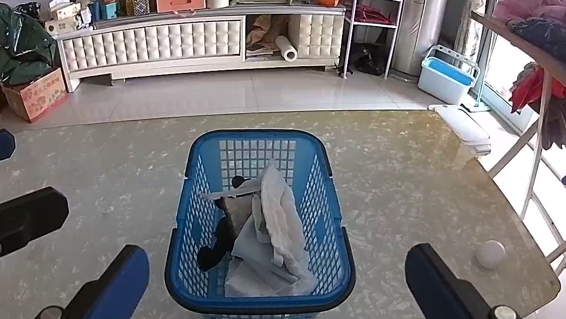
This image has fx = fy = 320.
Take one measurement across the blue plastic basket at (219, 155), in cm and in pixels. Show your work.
True size ≈ 16.8 cm
Opposite edges: (174, 229), (344, 229)
Size in the image = 344 − 174 = 170 px
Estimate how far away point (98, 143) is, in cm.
61.5
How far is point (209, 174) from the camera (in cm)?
43.3
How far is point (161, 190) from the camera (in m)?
0.522
